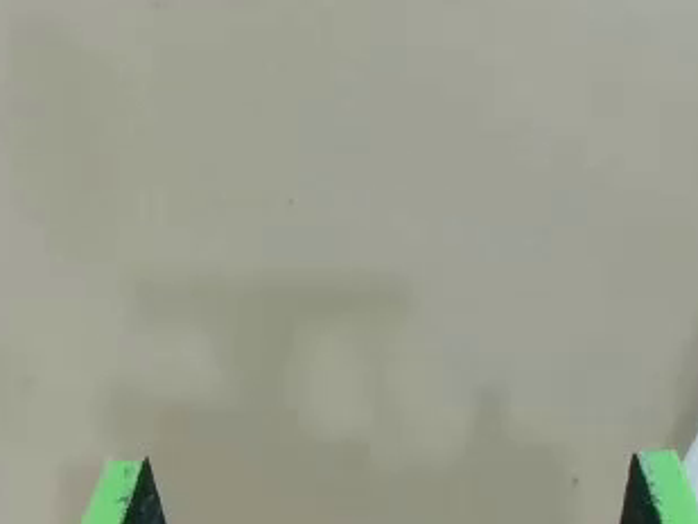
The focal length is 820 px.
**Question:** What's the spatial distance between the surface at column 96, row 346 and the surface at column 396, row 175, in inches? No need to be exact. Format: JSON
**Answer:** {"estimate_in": 4}

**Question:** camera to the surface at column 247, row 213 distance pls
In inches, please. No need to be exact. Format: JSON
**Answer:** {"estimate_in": 10}

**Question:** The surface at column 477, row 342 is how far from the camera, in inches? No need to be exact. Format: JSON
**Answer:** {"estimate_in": 10}

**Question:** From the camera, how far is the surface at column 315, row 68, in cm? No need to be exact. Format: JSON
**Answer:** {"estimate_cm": 26}

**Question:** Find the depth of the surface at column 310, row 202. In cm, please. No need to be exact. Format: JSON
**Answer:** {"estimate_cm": 25}

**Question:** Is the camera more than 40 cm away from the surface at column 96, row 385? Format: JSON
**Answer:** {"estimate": false}

